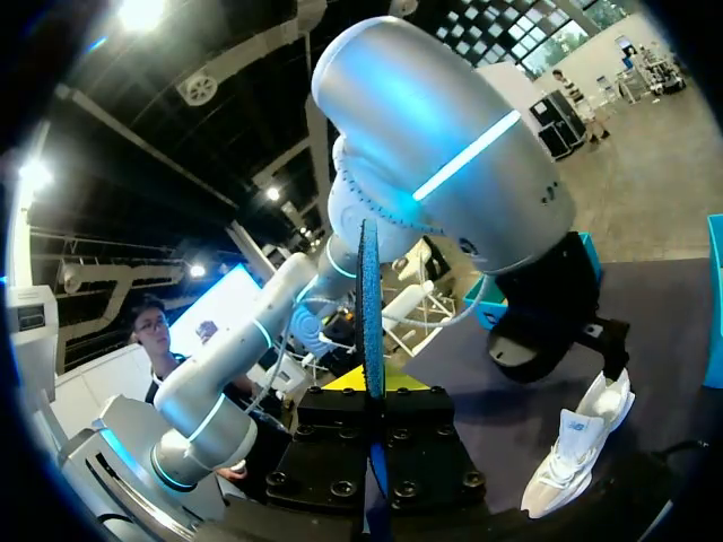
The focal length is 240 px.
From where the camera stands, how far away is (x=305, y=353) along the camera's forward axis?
4289mm

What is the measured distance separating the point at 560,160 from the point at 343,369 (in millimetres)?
6185

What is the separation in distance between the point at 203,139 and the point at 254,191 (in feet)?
7.876

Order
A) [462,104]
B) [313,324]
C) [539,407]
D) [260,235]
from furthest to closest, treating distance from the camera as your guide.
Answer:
[260,235]
[313,324]
[539,407]
[462,104]

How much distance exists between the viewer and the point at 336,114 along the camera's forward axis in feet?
0.404

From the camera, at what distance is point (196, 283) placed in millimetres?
5276

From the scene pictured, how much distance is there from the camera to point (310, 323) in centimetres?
312.5

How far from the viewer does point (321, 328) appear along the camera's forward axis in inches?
114.63

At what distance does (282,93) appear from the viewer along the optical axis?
12.674 ft

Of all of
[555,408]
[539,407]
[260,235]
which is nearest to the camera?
[555,408]

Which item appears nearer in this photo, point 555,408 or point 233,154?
point 555,408

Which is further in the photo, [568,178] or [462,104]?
[568,178]

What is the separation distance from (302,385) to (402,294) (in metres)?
3.711

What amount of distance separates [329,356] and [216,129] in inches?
203.39

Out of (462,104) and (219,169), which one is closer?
(462,104)

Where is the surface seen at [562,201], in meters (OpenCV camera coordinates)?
(0.106, -0.044, 0.101)

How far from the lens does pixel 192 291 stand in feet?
17.096

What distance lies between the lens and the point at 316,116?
4897 mm

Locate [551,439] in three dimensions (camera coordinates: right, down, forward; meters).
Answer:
(0.336, 0.313, 0.282)

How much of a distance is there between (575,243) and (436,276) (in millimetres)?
3757

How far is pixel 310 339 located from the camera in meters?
3.127

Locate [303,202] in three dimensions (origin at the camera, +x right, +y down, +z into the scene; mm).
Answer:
(-2366, -2394, 7082)

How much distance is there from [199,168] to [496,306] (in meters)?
6.116
